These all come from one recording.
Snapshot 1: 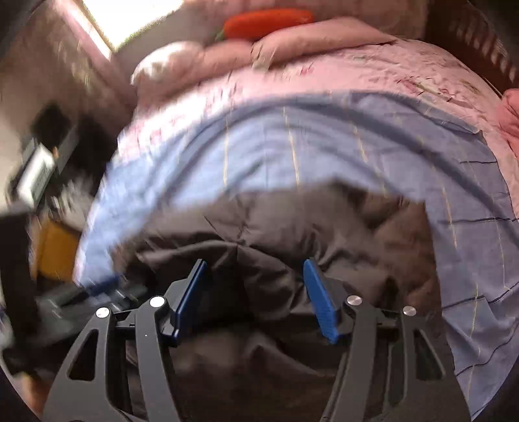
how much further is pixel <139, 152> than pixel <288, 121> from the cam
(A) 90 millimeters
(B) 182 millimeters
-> (B)
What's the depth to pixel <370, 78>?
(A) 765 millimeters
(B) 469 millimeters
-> (B)
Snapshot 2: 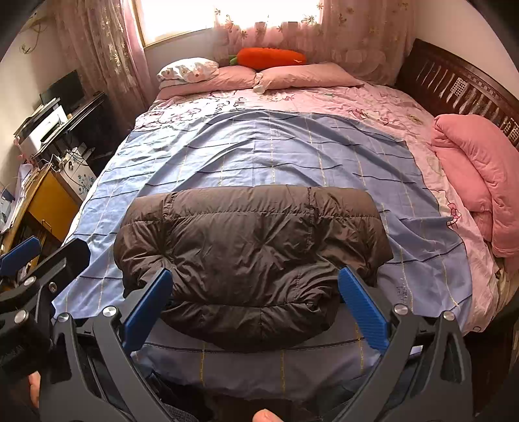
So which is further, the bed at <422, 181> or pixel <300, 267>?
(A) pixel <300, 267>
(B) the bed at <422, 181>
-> (B)
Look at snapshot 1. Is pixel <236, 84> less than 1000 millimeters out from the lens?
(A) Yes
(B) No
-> (A)
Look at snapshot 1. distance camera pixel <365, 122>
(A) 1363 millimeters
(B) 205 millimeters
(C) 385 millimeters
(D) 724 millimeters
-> (C)
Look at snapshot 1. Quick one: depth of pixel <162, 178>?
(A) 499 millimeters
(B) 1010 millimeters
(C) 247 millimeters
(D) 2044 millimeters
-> (A)
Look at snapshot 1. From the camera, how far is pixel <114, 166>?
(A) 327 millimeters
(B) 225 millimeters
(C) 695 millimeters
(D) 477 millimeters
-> (C)
